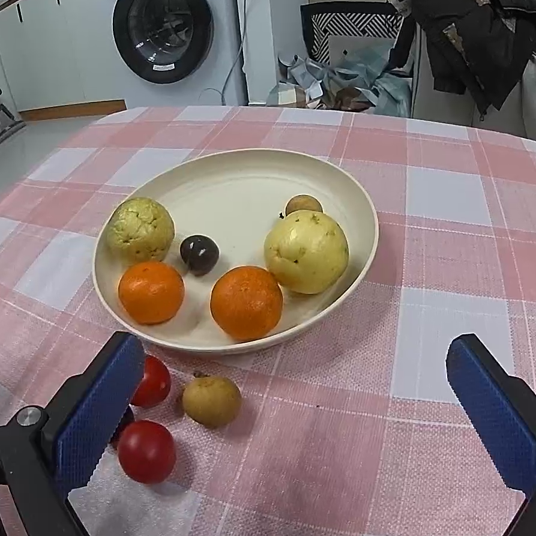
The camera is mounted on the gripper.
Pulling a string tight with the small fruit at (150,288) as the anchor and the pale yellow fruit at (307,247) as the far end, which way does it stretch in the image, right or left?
Right
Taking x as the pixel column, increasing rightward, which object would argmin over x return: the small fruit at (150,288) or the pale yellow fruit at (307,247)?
The small fruit
